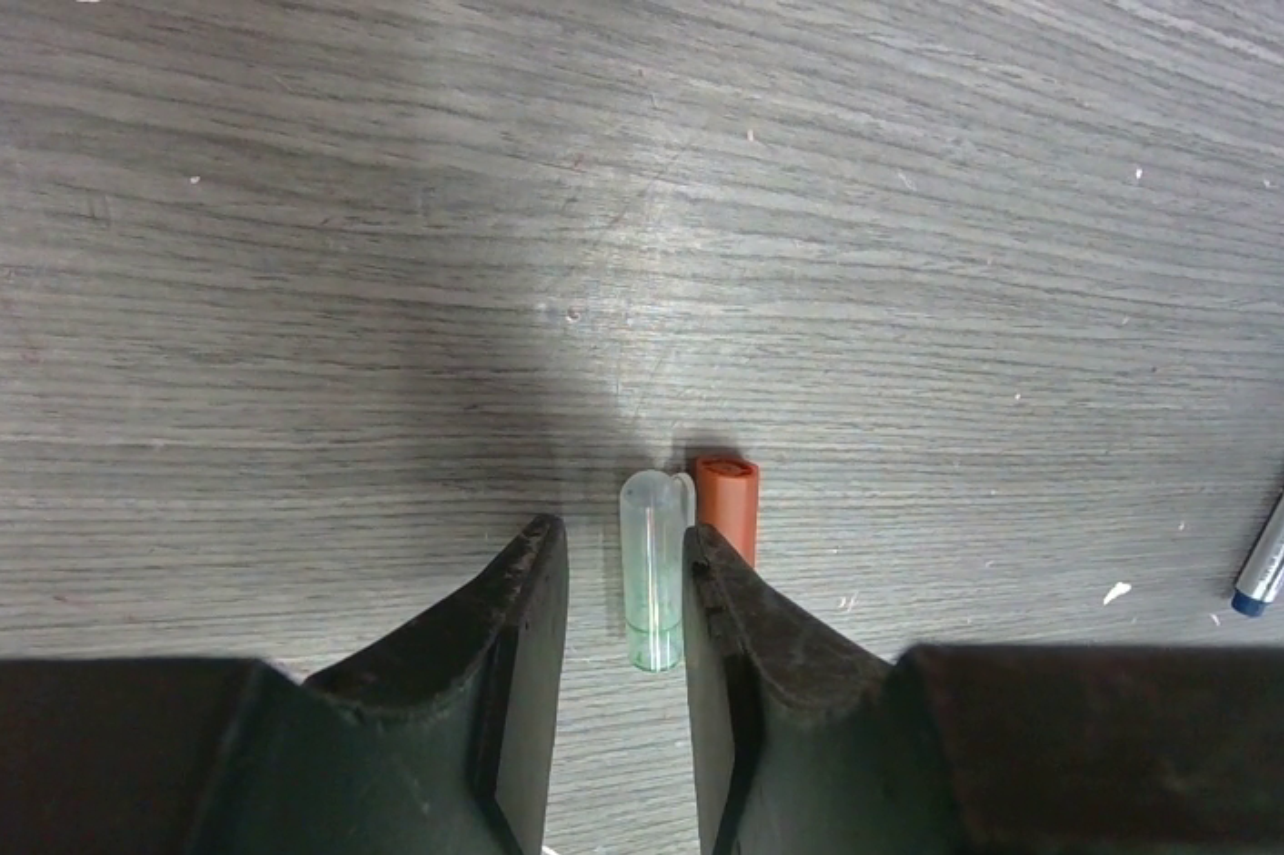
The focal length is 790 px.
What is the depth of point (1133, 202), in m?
0.17
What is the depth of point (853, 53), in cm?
13.1
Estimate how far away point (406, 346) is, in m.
0.12
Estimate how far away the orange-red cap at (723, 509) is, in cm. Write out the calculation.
Real size: about 1.2 cm
Edges: (695, 509), (757, 509)
Size in pixels = 757 - 695 = 62 px
Distance = focal length * real size / size in pixels = 790 * 1.2 / 62 = 15.3 cm
